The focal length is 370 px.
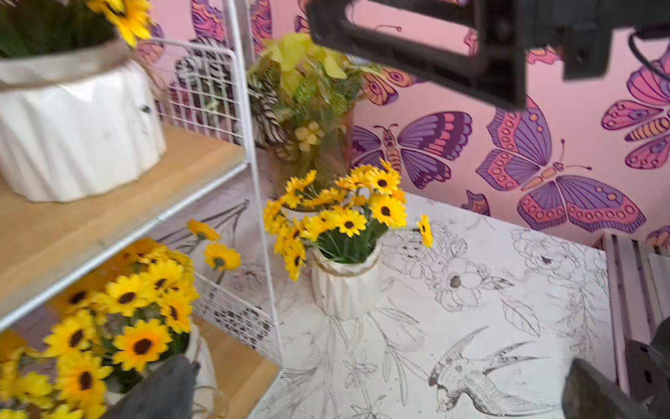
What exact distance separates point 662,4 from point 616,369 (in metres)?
0.423

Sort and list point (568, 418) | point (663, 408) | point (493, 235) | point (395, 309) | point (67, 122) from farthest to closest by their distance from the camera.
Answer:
point (493, 235) → point (395, 309) → point (663, 408) → point (67, 122) → point (568, 418)

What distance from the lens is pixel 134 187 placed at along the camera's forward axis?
0.256 metres

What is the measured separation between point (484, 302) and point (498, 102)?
428 millimetres

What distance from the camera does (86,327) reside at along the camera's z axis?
12.02 inches

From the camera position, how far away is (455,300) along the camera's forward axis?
1.616 ft

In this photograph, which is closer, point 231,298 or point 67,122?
point 67,122

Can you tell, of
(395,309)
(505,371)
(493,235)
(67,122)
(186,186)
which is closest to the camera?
(67,122)

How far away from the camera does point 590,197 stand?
553 mm

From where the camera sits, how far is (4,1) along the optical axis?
0.205 metres

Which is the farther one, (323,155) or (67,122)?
(323,155)

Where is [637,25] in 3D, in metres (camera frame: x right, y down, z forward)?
(0.114, -0.065, 0.121)

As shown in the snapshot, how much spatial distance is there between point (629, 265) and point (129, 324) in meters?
0.617

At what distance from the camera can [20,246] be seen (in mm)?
219

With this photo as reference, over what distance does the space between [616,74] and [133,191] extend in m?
0.575

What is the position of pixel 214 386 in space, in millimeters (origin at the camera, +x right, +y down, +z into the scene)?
(-114, 159, 400)

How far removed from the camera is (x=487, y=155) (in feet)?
2.012

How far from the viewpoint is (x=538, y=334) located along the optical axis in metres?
0.443

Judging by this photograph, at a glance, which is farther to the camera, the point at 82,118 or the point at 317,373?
the point at 317,373

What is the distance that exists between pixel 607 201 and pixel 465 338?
13.03 inches

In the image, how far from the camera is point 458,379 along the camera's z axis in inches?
16.19

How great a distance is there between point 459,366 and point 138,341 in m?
0.317

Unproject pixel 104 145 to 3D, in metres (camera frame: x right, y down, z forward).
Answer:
(-0.136, -0.038, 0.239)
